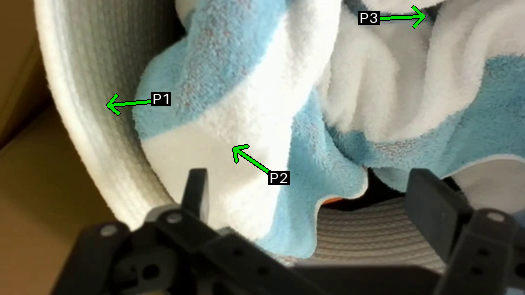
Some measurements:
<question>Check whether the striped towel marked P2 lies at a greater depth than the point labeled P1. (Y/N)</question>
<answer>N</answer>
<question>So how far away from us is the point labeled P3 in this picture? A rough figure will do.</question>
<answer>approximately 26 centimetres</answer>
